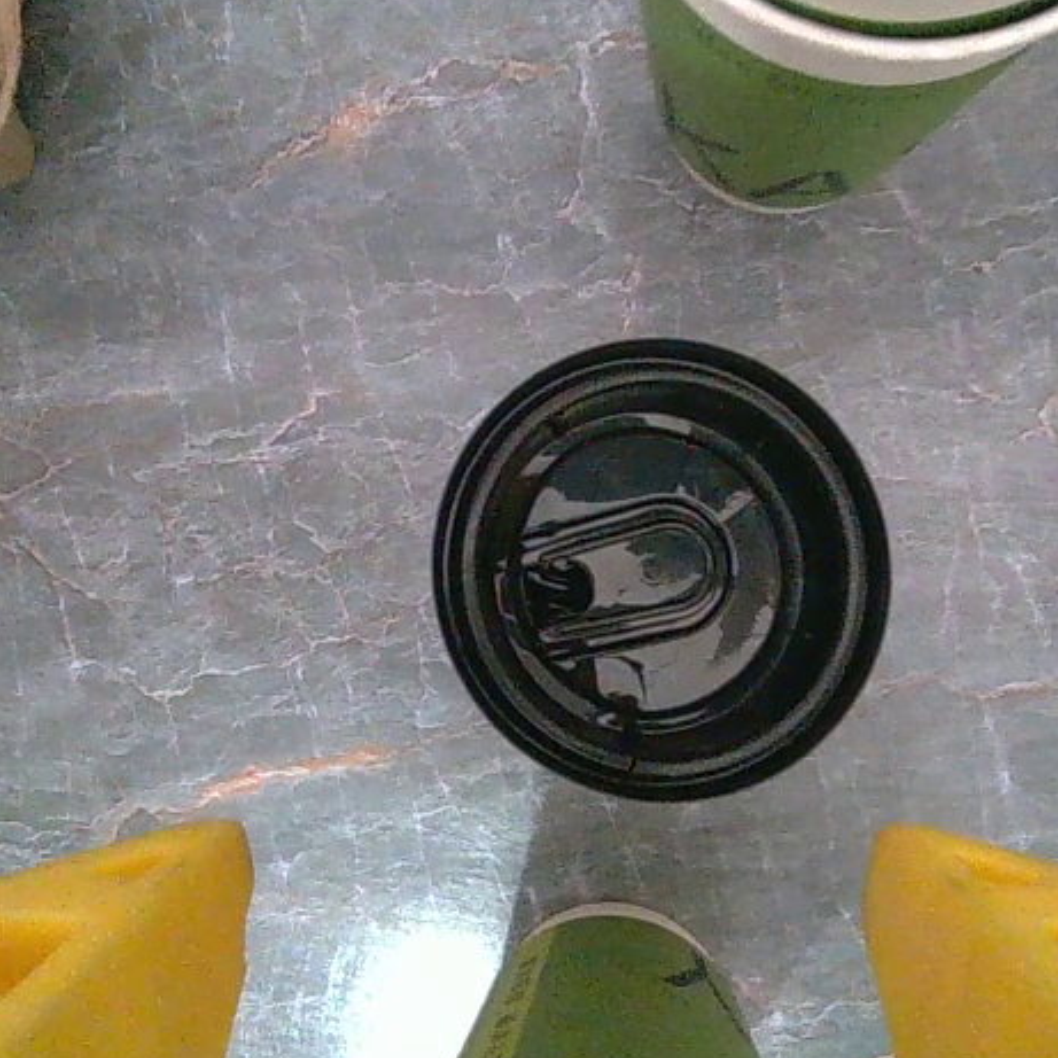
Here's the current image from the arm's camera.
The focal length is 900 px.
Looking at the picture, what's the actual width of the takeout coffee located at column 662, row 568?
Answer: About 9.0cm.
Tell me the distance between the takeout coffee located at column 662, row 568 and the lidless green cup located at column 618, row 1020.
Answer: About 8.8cm.
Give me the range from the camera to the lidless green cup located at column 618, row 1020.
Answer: About 16.5cm.
